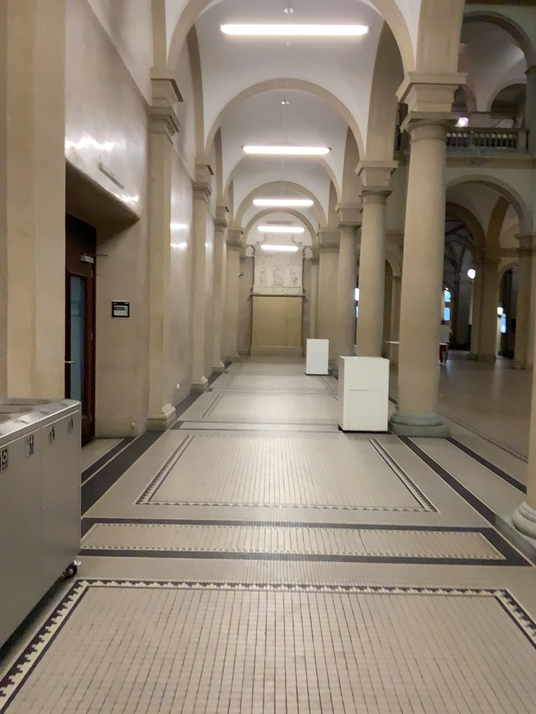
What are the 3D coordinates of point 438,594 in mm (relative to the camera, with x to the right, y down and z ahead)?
(932, 1320, 3275)

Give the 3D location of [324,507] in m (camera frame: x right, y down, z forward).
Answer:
(0.43, 1.21, 4.72)

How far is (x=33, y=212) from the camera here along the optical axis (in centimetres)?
370

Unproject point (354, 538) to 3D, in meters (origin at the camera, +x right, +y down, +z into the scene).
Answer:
(0.59, 1.27, 4.12)

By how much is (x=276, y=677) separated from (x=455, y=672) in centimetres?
77

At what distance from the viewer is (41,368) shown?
383cm

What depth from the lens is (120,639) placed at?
275 centimetres

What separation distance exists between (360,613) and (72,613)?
4.76 feet

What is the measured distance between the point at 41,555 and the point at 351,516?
241cm

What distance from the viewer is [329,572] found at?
355 cm

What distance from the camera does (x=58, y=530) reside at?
10.7ft

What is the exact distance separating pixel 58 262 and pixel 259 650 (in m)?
2.58

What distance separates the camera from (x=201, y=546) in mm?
3924

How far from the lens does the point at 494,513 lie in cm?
457

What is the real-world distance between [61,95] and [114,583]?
3144 millimetres

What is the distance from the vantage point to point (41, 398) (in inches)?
135

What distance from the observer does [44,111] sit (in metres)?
3.81
